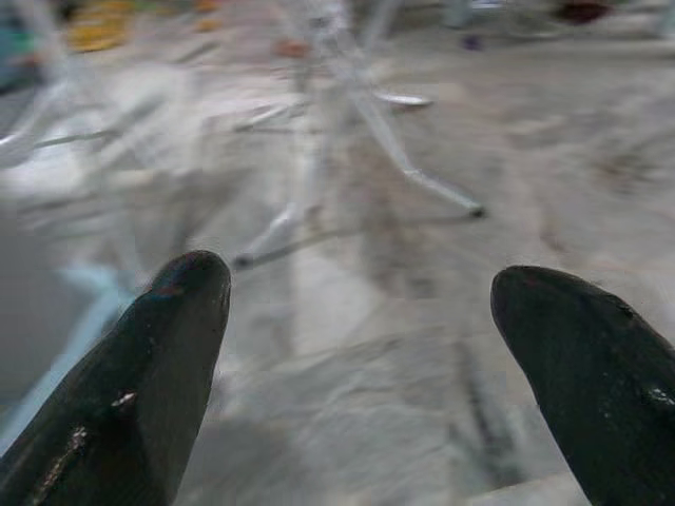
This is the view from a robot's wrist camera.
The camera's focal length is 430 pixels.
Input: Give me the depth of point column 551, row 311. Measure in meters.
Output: 0.080 meters
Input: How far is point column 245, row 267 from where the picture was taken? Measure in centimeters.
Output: 101.6 centimeters
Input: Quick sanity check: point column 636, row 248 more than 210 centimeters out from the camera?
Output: No
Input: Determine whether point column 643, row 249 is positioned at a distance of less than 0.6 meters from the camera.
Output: No
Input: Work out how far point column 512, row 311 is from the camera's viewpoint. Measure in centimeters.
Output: 9.5 centimeters
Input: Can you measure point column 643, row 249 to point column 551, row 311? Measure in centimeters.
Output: 105.6 centimeters
